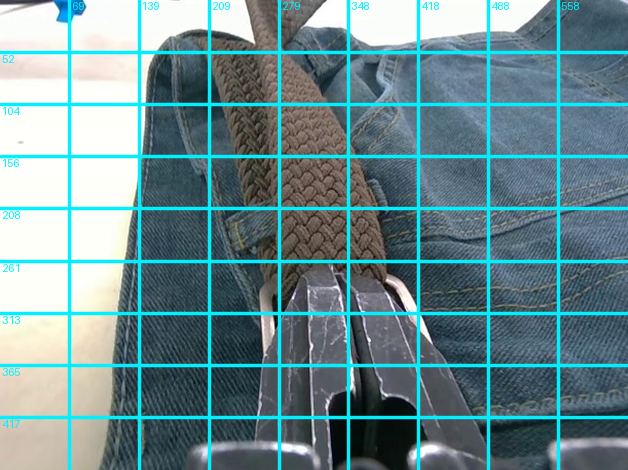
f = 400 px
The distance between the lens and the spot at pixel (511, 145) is 18 cm.
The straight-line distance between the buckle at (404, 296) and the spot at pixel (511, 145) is 12 cm.
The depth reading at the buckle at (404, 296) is 10 cm.
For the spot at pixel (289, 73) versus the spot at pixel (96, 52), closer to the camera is the spot at pixel (289, 73).
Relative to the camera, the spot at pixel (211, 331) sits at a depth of 11 cm.
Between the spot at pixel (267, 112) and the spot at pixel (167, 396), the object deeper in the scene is the spot at pixel (267, 112).
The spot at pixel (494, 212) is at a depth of 15 cm.
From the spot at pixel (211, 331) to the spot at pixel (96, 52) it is 20 cm.
